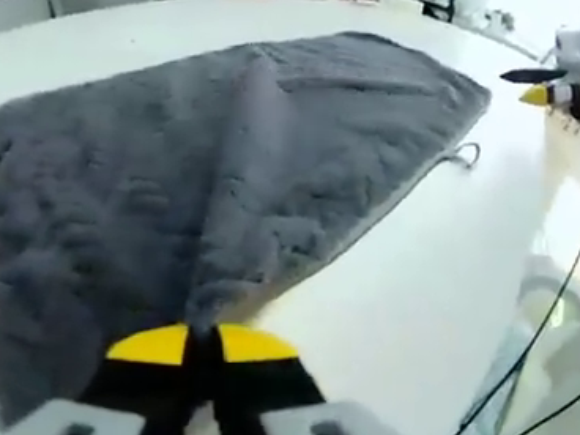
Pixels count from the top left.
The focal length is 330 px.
In three-dimensional space, how far apart are the point at <167, 352> and the point at <22, 178>, in cm? Round it.
Answer: 17 cm
How far is it from the point at <300, 197> over to the point at <483, 141>, in cm? Round it.
Answer: 26 cm
I want to know how far the point at <63, 333> is from the camera. Report lengths in cm. Round it.
Answer: 11 cm
What is the distance between the camera and the point at <300, 197>, in cm? Round it.
Answer: 19 cm
camera to the point at <167, 352> distance pls
Report lengths in cm. Round it.
Answer: 9 cm
